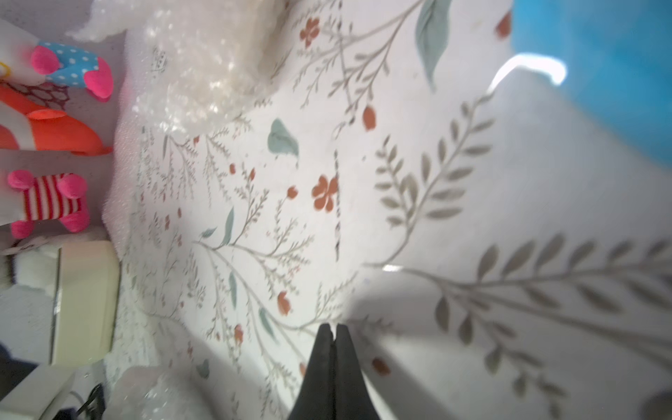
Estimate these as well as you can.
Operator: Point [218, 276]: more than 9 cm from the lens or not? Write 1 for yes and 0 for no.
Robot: 1
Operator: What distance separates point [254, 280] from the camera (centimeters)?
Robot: 14.5
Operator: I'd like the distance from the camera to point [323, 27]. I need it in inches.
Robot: 4.6
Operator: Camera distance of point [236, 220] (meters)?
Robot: 0.163
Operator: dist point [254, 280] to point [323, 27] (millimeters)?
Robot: 136
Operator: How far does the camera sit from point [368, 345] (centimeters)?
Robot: 9.2
